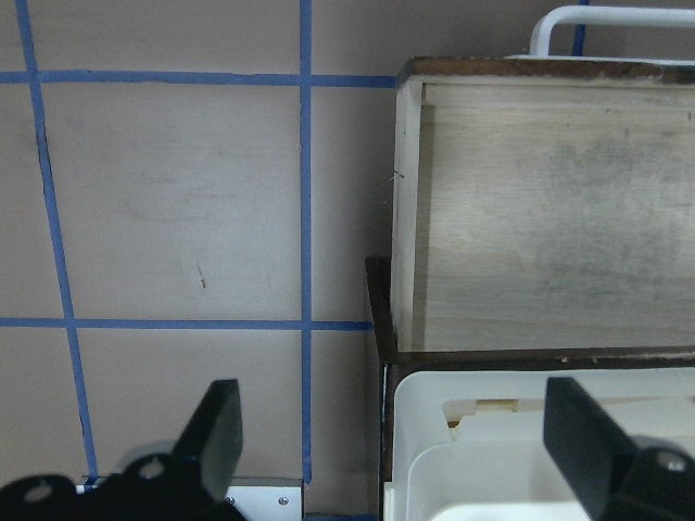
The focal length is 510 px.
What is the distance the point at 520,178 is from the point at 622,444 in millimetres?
271

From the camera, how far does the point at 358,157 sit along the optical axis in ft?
1.54

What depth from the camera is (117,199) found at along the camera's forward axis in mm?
476

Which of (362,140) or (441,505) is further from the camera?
(362,140)

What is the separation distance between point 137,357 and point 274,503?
8.83 inches

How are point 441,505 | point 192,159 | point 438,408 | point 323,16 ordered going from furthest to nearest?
point 192,159 > point 323,16 > point 438,408 > point 441,505

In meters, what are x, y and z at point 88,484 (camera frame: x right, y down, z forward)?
(-0.298, 0.251, 0.562)

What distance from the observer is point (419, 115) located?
0.29 metres

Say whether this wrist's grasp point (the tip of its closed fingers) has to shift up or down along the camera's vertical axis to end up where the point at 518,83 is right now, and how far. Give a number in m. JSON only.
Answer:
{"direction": "up", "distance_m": 0.136}

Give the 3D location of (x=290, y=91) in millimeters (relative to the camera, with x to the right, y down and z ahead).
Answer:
(-58, -148, 451)

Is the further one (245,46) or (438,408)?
(245,46)

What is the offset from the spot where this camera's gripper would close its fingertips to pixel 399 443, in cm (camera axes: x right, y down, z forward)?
(1.3, 6.6, 12.8)

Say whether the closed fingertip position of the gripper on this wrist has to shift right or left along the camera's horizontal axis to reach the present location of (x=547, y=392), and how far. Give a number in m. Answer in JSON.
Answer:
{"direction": "right", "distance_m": 0.041}

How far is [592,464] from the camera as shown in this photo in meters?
0.11

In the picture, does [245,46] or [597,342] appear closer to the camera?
[597,342]

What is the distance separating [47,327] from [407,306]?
15.26 inches

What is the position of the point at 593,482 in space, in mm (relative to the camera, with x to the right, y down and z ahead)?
(53, 50, 113)

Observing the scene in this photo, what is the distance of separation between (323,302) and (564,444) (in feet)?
1.28

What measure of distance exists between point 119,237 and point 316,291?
0.20 m

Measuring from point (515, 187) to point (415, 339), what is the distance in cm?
13.1

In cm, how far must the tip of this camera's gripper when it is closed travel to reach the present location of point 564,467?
5.3

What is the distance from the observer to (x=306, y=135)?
1.516 feet

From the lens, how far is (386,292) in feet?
1.37

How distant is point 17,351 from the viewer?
0.52m

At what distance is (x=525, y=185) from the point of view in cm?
35.5

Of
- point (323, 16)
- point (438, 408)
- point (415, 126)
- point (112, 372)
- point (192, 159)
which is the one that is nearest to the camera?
point (438, 408)

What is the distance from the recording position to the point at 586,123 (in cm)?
34.8
